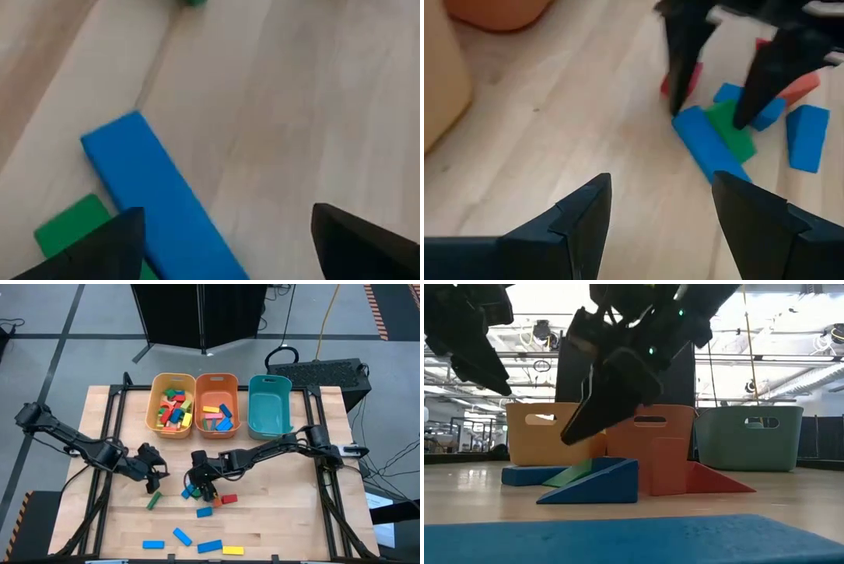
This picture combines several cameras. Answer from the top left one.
Question: How far does the hand need to go straight ahead to be even with the green block located at 76,225?
Answer: 2.3 cm or so.

Question: How far to go forward till I'm level with the blue bar located at 166,229?
Answer: The blue bar located at 166,229 is 2.0 cm ahead.

Question: Sideways and up-down adjustment to point the claw at the blue bar located at 166,229?
Answer: Move 2.2 cm to the left and 1.7 cm down.

Question: Is the arm lined up on the green block located at 76,225, give or take 3 cm? Reply YES or NO.
Answer: NO

